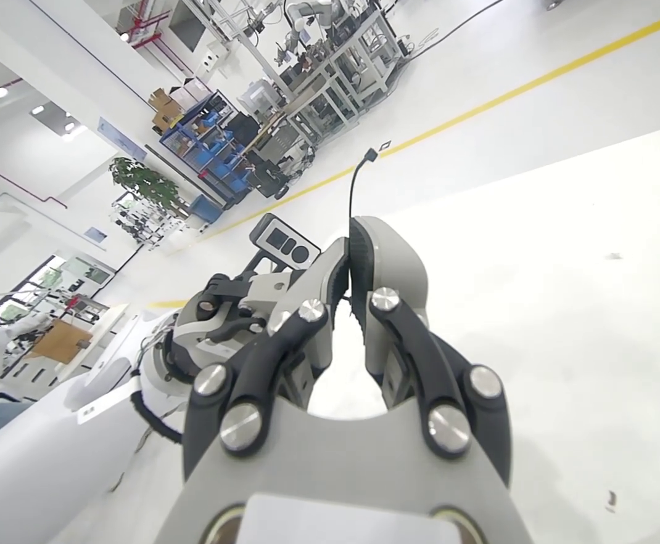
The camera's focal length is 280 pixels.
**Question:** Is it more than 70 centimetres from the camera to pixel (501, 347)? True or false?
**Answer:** false

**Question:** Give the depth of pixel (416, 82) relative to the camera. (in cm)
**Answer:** 294.1 centimetres

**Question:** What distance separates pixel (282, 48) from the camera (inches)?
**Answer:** 123.6 inches

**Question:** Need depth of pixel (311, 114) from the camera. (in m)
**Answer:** 3.897 metres

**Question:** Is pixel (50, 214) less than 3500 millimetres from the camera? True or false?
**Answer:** false

